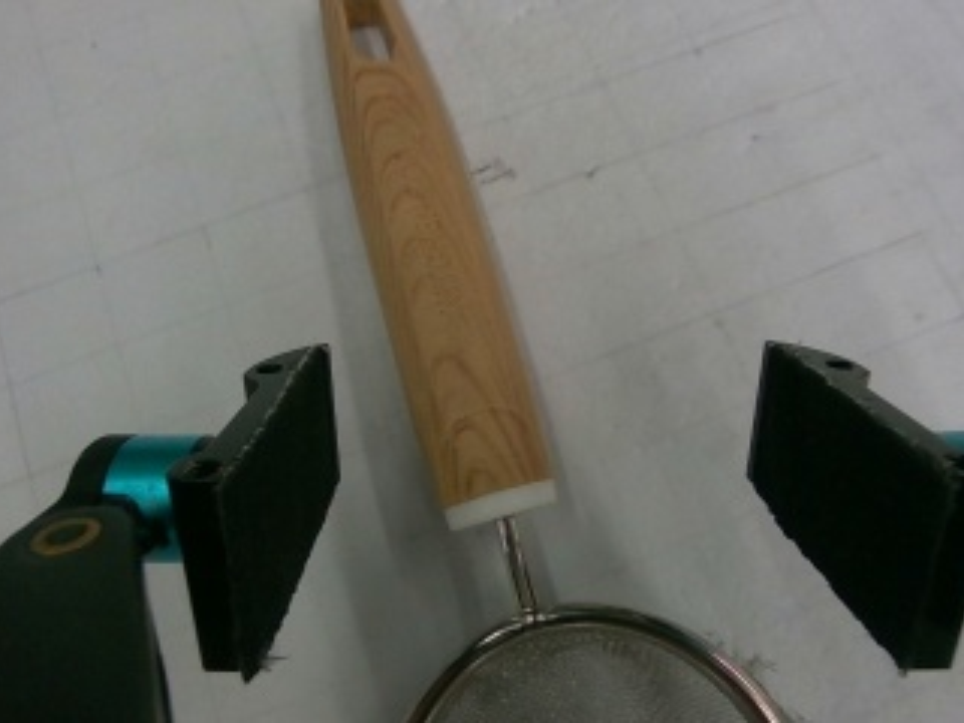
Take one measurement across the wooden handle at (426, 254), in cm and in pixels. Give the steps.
Physical size ≈ 2.2 cm
Opposite edges: (374, 269), (487, 238)
Size in the image = sqrt((487 - 374)^2 + (269 - 238)^2) = 117 px
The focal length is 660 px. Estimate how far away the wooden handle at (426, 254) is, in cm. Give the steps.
Distance = focal length * physical size / size in the image = 660 * 2.2 / 117 = 12.4 cm
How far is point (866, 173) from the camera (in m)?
0.141
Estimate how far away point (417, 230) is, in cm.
12.0
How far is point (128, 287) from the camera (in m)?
0.139
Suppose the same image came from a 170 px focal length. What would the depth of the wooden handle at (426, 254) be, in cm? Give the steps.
Distance = focal length * physical size / size in the image = 170 * 2.2 / 117 = 3.2 cm
